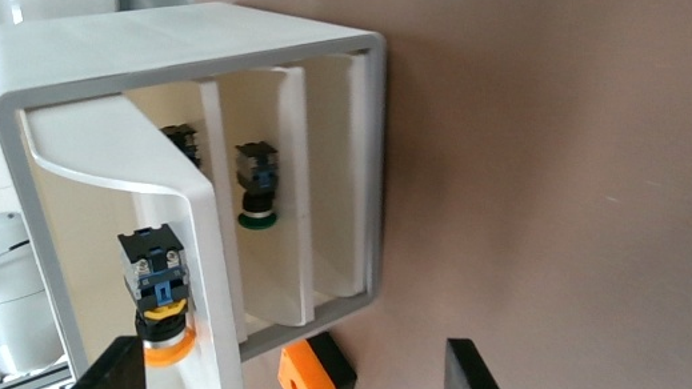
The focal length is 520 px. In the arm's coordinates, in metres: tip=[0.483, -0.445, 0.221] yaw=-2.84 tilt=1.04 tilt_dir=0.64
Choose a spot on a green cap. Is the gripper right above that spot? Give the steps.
Green cap: pixel (255, 184)
Spot straight below the gripper: (662, 197)
Offset right in the image ≈ -0.290 m
Offset up in the image ≈ -0.066 m (measured in the arm's xy plane; from this camera angle, the point appears above the landing spot)
Image right, in the arm's axes = (cos(yaw), sin(yaw)) = (cos(-2.84), sin(-2.84)) = (-0.955, -0.297)
Image up, in the arm's axes = (-sin(yaw), cos(yaw)) = (0.297, -0.955)
Move = offset right * image right + offset up * image up = -0.290 * (-0.955, -0.297) + (-0.066) * (0.297, -0.955) = (0.257, 0.149) m
New position = tip + move = (0.483, -0.445) + (0.257, 0.149) = (0.740, -0.296) m
Distance to move = sqrt(0.257^2 + 0.149^2) = 0.297 m
Lined up (within 0.02 m)? 0.297 >= 0.02, so no
